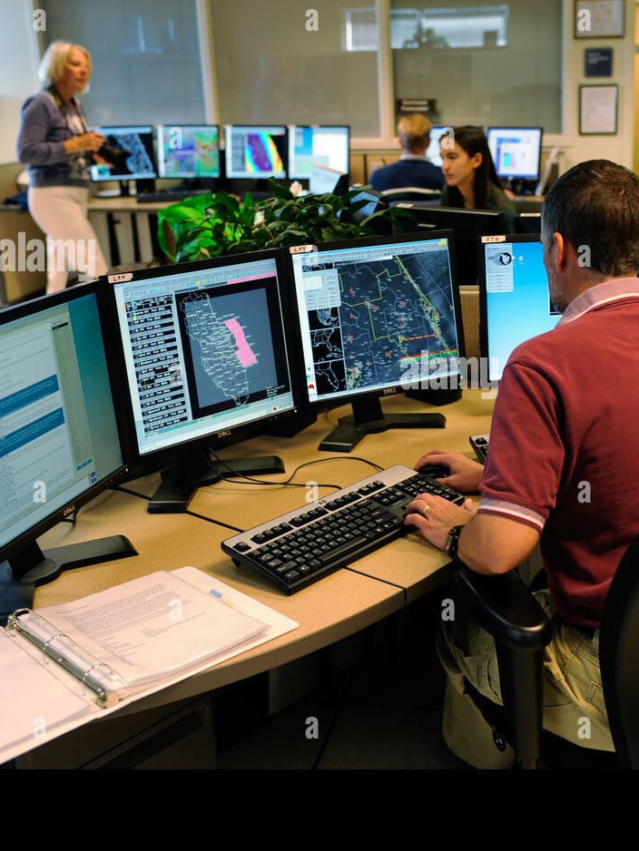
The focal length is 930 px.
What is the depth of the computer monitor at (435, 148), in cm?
649.6
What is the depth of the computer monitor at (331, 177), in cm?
609.4
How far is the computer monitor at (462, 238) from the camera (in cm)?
265.2
